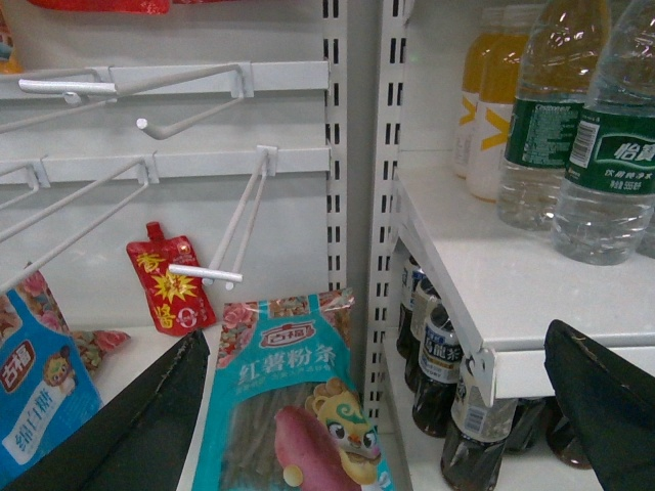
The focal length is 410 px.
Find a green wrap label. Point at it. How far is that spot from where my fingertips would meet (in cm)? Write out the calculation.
Where the fingertips would meet: at (372, 350), depth ~ 10.0 cm
Green wrap label: at (612, 152), depth ~ 28.5 cm
Ahead = object depth - fingertip depth = 28.5 - 10.0 = 18.5 cm
Right of the fingertips ~ 18.4 cm
Down from the fingertips ~ -9.6 cm
Total distance = sqrt(ahead**2 + right**2 + down**2) = sqrt(18.5**2 + 18.4**2 + (-9.6)**2) = 27.8 cm
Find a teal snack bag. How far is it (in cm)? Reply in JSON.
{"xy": [288, 429], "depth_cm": 41.8}
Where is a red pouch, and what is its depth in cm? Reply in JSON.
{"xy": [178, 302], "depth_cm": 59.2}
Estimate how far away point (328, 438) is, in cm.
41.3
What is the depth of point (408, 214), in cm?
46.2
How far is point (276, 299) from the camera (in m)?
0.642
